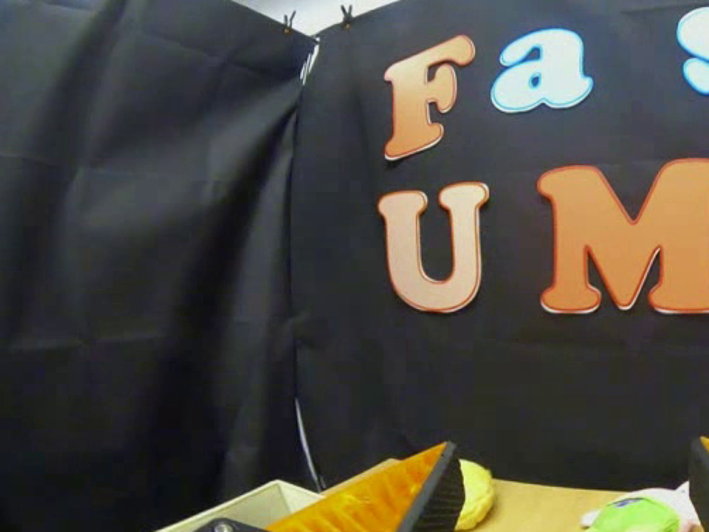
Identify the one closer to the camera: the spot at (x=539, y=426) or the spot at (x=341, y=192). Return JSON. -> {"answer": "spot at (x=539, y=426)"}
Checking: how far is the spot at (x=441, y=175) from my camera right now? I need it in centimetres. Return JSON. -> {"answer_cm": 102.1}
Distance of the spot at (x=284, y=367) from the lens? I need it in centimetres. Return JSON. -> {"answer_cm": 123.9}
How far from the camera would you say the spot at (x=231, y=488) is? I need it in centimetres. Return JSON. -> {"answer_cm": 106.3}
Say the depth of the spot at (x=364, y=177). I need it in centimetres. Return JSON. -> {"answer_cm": 120.0}
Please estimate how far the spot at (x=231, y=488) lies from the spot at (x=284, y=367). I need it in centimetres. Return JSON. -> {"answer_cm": 41.7}
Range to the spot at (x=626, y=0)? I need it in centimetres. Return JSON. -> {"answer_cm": 73.4}
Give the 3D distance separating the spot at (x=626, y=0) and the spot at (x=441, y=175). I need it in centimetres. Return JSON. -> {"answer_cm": 63.1}
